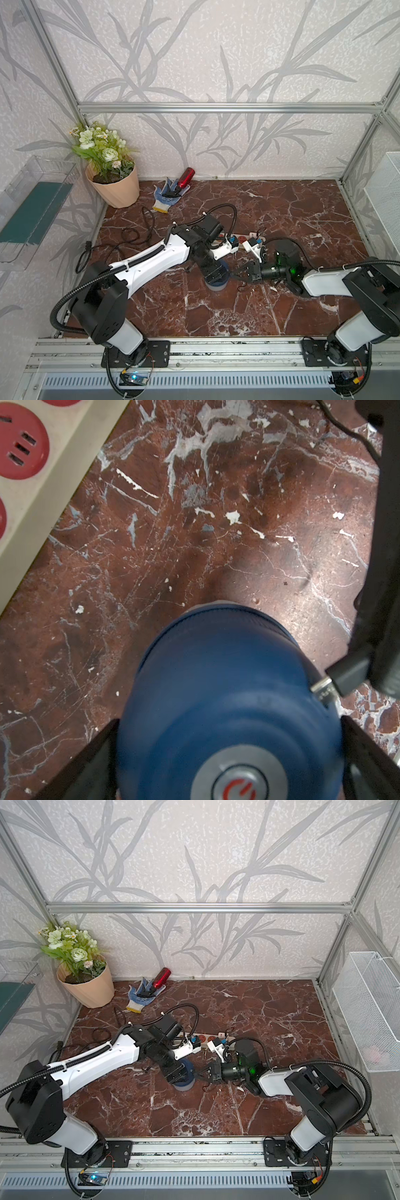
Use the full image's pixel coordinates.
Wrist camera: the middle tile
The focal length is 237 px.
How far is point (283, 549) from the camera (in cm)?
18.1
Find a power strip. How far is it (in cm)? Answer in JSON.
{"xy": [62, 470], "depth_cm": 14.0}
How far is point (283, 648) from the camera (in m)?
0.086
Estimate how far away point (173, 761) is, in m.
0.069
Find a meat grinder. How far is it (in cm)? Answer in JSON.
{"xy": [220, 697], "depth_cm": 7.0}
